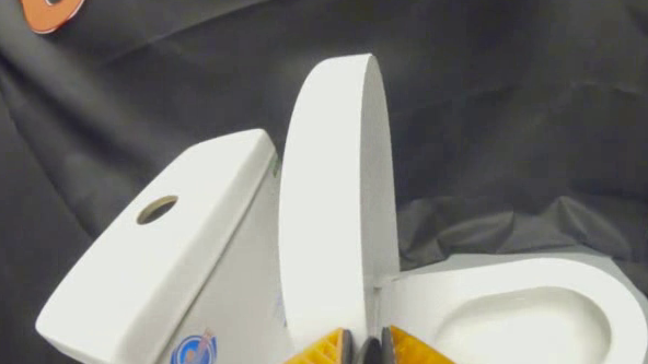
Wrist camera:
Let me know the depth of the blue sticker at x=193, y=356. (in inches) 8.4 inches
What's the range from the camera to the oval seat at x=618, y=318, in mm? 337 millimetres
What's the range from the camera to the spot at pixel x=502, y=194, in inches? 39.6 inches
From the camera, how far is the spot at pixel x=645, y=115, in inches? 24.7 inches
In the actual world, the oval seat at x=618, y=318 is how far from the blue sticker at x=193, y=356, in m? 0.544 metres
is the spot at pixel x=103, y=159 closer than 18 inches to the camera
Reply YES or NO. NO
